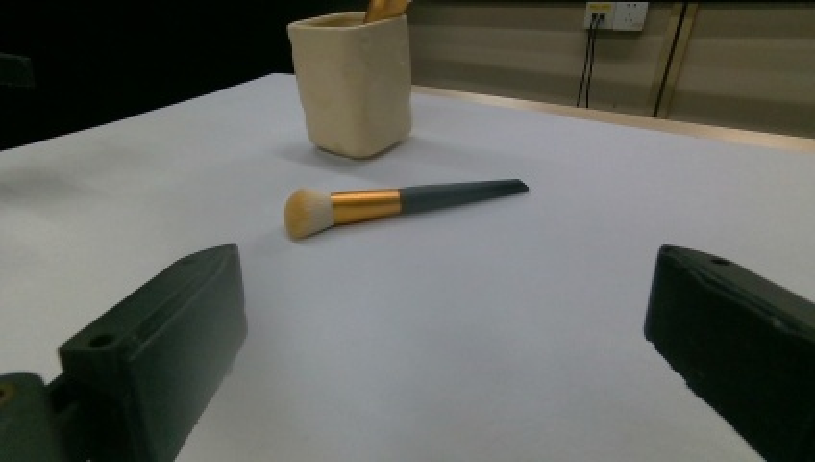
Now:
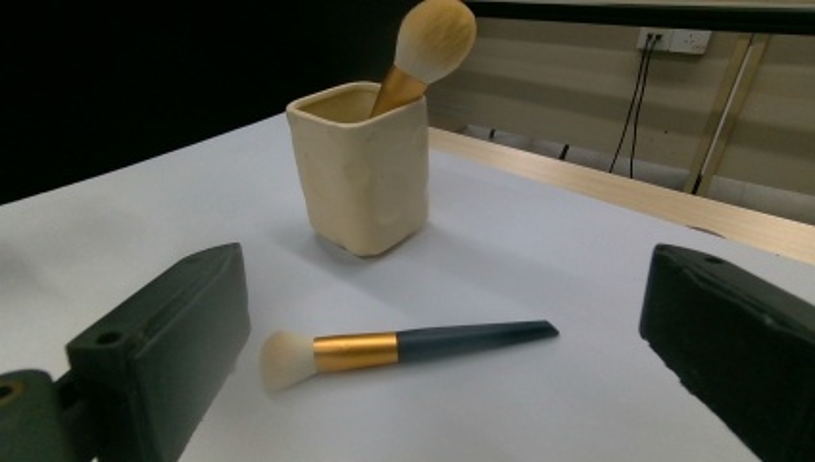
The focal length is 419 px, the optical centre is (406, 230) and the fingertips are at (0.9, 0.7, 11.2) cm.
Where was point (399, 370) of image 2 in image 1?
[401, 220]
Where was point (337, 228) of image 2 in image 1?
[335, 131]
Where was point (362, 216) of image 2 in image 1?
[358, 115]
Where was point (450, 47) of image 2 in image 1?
out of view
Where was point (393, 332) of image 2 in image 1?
[395, 188]
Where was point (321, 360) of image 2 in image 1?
[338, 210]
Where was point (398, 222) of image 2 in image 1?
[389, 126]
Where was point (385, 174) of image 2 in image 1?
[377, 76]
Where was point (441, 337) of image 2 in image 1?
[435, 191]
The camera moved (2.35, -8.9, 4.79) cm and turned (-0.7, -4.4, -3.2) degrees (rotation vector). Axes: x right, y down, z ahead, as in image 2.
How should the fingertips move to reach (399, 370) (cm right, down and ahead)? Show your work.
Same point in image 1: (401, 220)
Lens distortion: small
With the camera's turn undone = (401, 220) rotated by (0.7, 4.4, 3.2) degrees = (434, 215)
Parallax in y = 215 - 370 = -155 px
Pixels from centre = 215 - 230 = -15 px
Depth = (focal length * move down - pixels from centre * move ahead) / parallax = (419 * (-8.9) - (-15) * 4.79) / (-155) = (-3729.1 - (-71.85)) / (-155) = -3657.25 / (-155) = 23.6 cm
Right of the camera = (x - centre x) * depth / focal length = (399 - 406) * 23.6 / 419 = -0.4 cm
Down from the camera = (y - centre y) * depth / focal length = (370 - 230) * 23.6 / 419 = 7.9 cm
Offset = (right, down, depth) - fingertips = (-0.4, 7.9, 23.6) - (0.9, 0.7, 11.2) = (-1.3, 7.2, 12.4) cm
Is that point where the fingertips would close? no
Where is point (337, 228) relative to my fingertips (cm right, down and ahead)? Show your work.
Same point in image 1: (335, 131)
Lens distortion: small
With the camera's turn undone = (335, 131) rotated by (0.7, 4.4, 3.2) degrees = (373, 124)
Parallax in y = 124 - 228 = -104 px
Pixels from centre = 124 - 230 = -106 px
Depth = (focal length * move down - pixels from centre * move ahead) / parallax = (419 * (-8.9) - (-106) * 4.79) / (-104) = (-3729.1 - (-507.74)) / (-104) = -3221.36 / (-104) = 31.0 cm
Right of the camera = (x - centre x) * depth / focal length = (337 - 406) * 31.0 / 419 = -5.1 cm
Down from the camera = (y - centre y) * depth / focal length = (228 - 230) * 31.0 / 419 = -0.1 cm
Offset = (right, down, depth) - fingertips = (-5.1, -0.1, 31.0) - (0.9, 0.7, 11.2) = (-6.0, -0.8, 19.8) cm
Is that point where the fingertips would close? no
